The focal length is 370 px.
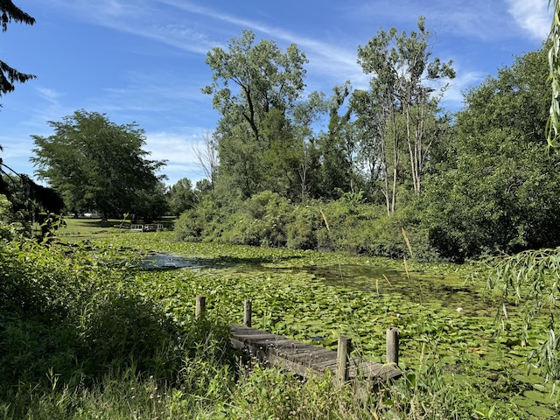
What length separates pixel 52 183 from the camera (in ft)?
130

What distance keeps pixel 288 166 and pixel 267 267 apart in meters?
18.7

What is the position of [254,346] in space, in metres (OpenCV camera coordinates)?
(-0.30, 1.57, 4.25)

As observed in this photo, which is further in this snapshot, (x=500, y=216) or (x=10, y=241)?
(x=500, y=216)

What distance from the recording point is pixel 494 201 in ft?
44.1

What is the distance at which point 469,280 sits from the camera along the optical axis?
10844mm

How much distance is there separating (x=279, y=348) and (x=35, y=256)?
342 centimetres

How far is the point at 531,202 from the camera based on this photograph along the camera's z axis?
1340 cm

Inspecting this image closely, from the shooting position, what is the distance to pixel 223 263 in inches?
563

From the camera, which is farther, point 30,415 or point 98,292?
point 98,292

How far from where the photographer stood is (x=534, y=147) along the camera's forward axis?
561 inches

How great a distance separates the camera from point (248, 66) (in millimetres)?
32594

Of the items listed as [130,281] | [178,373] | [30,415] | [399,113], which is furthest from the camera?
[399,113]

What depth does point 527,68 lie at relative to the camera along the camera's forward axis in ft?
61.9

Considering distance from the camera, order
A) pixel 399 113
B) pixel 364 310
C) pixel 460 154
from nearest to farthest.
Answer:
pixel 364 310
pixel 460 154
pixel 399 113

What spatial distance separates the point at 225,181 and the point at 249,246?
35.7 ft

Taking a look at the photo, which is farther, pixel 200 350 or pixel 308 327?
pixel 308 327

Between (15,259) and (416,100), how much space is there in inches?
1021

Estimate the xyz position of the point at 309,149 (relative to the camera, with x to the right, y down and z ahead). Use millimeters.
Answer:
(2562, -5315, 32125)

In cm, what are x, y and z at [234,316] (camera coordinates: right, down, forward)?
(-80, 186, 642)

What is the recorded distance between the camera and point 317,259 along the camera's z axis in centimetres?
1573

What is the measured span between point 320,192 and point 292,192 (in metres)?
2.87

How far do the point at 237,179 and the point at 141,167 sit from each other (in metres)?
21.9
